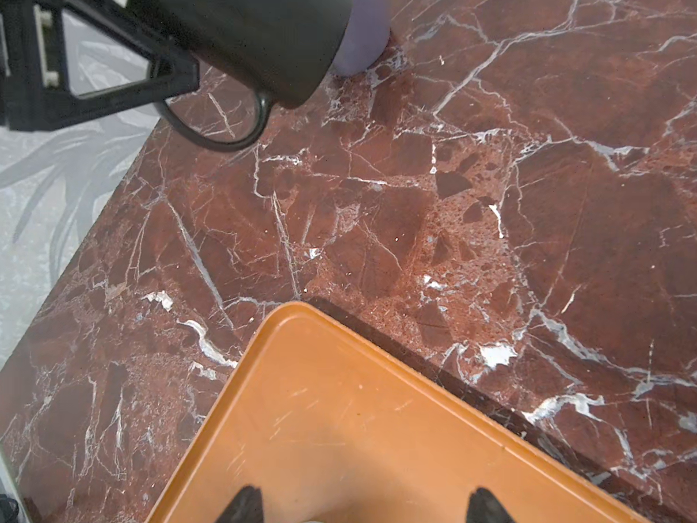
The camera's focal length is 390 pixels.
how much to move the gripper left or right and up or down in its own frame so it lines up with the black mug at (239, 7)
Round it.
left 0.06 metres, then up 0.11 metres

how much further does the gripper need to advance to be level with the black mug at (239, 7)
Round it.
0.17 metres

